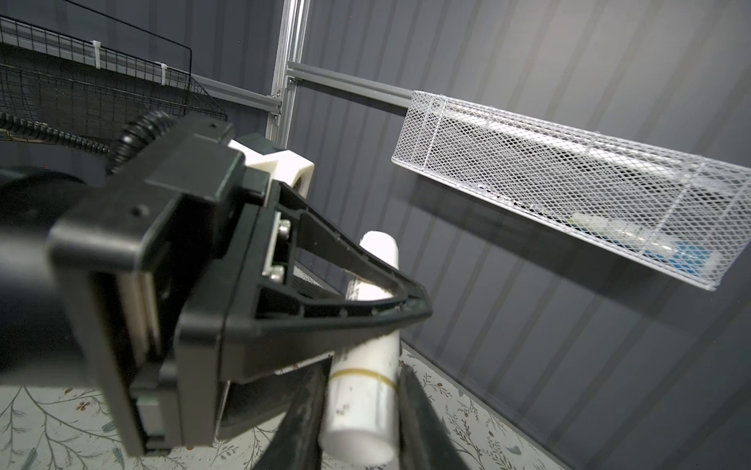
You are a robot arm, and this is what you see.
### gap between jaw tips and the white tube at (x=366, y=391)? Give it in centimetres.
1.5

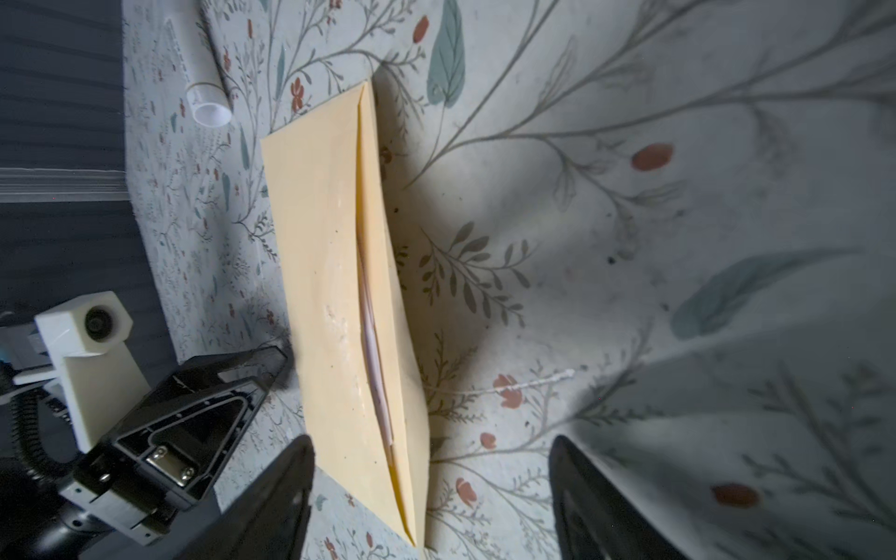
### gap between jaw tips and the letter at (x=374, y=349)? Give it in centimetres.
6.5

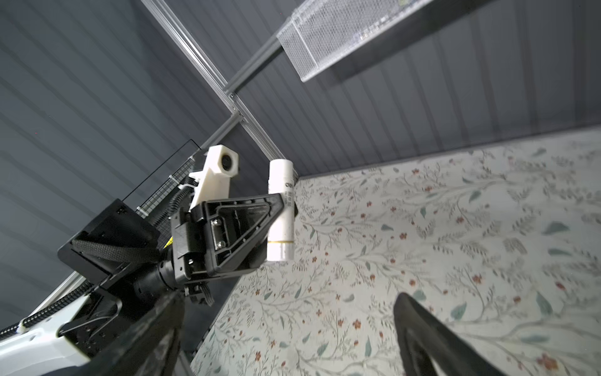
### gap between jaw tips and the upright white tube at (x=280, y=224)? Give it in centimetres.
9.8

